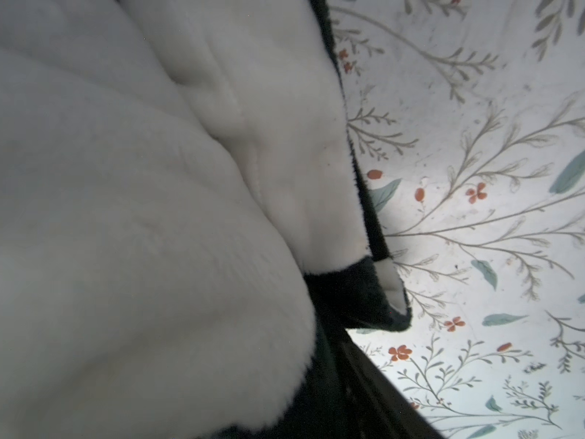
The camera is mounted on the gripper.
Q: ok so the point at column 433, row 288 and the point at column 409, row 20, which one is further away from the camera in this shot
A: the point at column 433, row 288
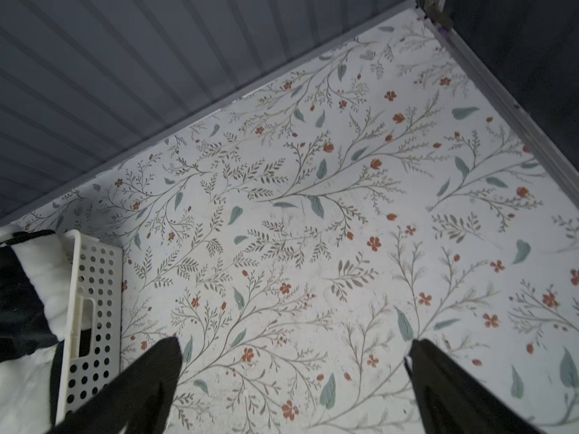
Q: ok so the point at column 556, row 213 and the point at column 472, row 86, which one is further away from the camera in this shot
A: the point at column 472, row 86
